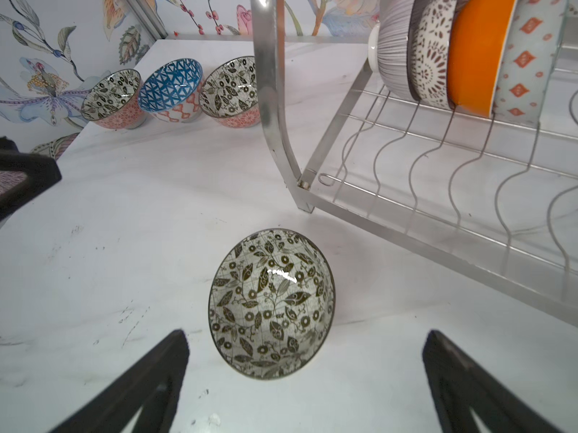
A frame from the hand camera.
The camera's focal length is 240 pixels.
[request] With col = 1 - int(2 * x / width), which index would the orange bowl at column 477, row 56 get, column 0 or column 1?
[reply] column 0
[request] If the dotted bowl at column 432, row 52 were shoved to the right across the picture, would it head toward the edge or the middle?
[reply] the edge
